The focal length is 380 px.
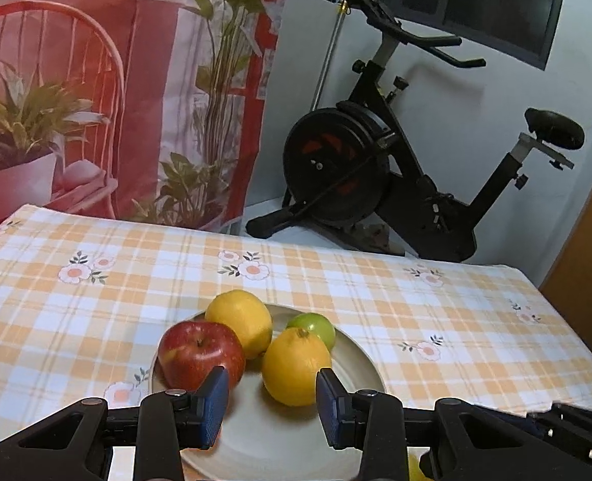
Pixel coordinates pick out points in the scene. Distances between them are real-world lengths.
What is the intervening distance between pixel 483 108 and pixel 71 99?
1.374m

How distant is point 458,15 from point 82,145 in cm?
156.0

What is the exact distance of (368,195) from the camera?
142.3cm

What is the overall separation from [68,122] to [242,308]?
46.1cm

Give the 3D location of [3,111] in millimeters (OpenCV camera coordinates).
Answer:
(-405, -200, 401)

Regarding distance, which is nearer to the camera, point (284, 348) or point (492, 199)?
point (284, 348)

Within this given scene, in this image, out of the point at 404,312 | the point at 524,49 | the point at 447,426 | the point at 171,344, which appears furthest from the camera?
the point at 524,49

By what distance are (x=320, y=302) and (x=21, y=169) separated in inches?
19.04

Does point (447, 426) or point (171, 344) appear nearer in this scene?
point (447, 426)

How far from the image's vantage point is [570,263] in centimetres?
76.2

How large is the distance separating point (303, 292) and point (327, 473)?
0.233m

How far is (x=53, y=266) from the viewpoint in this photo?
14.80 inches

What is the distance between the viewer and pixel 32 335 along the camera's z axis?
287 mm

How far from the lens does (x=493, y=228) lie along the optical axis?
55.12 inches

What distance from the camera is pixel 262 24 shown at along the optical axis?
0.862 metres

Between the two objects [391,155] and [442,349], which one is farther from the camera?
[391,155]

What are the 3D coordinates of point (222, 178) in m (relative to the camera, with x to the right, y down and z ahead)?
(-0.195, -0.169, 1.001)

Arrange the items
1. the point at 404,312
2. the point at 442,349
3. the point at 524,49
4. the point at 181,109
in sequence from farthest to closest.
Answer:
the point at 524,49 > the point at 181,109 > the point at 404,312 > the point at 442,349

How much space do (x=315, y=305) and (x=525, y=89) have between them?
1.300 meters

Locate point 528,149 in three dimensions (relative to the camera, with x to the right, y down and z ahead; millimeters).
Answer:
(731, -307, 1019)

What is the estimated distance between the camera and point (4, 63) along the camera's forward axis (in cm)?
36.7

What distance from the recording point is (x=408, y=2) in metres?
1.477

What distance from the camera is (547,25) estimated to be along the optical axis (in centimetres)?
110.0
